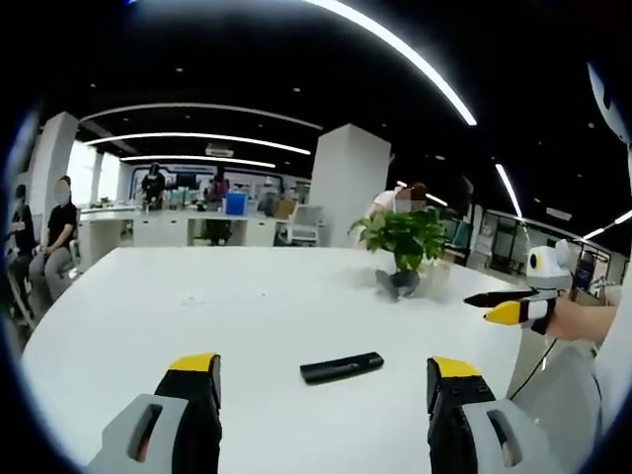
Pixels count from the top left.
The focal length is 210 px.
- closer: the black remote at x=342, y=367 or the white table at x=247, y=296: the black remote
- point x=469, y=239 camera distance: 61.4 inches
- nearer the camera, point x=312, y=413 or point x=318, y=172: point x=312, y=413
- point x=331, y=271-to-point x=331, y=129 depth gap: 91.9 inches
- point x=353, y=197 observed depth: 117.4 inches
- estimated depth of point x=235, y=321: 15.9 inches
- point x=235, y=321 ↔ the black remote at x=342, y=367 distance: 9.7 inches
